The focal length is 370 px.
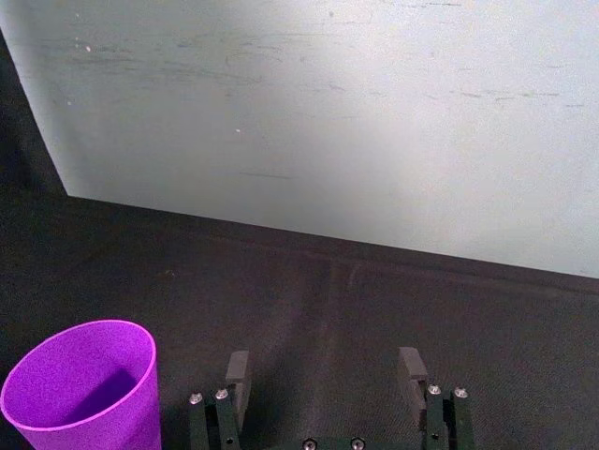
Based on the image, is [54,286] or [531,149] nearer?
[54,286]

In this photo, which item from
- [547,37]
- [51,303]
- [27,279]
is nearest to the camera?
[51,303]

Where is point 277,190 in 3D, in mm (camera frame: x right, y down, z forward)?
(-44, -72, 766)

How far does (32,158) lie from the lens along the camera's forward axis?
2.502ft

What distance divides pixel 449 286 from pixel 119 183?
2.568ft

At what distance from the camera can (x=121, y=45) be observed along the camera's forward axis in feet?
2.343

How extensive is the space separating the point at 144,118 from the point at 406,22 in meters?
0.539

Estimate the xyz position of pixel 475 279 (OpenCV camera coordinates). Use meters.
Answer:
(0.181, 0.055, 0.375)

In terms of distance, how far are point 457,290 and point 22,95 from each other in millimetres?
852

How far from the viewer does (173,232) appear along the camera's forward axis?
17.48 inches

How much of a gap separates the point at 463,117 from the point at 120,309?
580 millimetres

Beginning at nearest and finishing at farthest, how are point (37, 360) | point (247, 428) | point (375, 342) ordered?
point (37, 360) → point (247, 428) → point (375, 342)

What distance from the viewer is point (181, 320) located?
0.320 meters

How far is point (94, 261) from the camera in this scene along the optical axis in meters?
0.394

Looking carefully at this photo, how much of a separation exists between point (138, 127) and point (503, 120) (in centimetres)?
70.2

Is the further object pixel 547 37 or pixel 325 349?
pixel 547 37

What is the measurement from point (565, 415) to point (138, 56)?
32.36 inches

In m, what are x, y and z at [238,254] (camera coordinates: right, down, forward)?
(-0.067, 0.032, 0.407)

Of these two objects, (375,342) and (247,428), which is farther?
(375,342)

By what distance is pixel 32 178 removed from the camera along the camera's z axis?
0.778m

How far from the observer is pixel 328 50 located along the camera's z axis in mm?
620

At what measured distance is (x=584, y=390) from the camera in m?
0.272

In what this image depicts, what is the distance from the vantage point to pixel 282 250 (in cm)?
41.4
